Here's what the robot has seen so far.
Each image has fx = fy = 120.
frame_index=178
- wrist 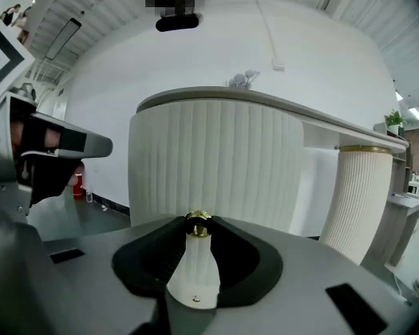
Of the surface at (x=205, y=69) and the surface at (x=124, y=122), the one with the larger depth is the surface at (x=124, y=122).
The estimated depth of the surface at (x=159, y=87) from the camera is 81.2 centimetres.
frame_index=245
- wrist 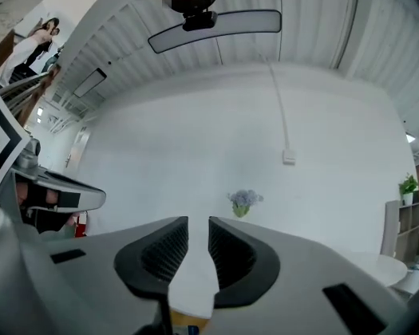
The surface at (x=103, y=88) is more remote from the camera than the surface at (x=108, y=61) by 56.8 centimetres.
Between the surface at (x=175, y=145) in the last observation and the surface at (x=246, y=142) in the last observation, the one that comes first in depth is the surface at (x=246, y=142) in the last observation.
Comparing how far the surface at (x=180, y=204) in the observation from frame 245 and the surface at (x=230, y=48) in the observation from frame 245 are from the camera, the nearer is the surface at (x=180, y=204) in the observation from frame 245.
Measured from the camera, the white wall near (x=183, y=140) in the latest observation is 104.0 centimetres away.
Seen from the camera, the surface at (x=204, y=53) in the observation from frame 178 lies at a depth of 73.3 centimetres.
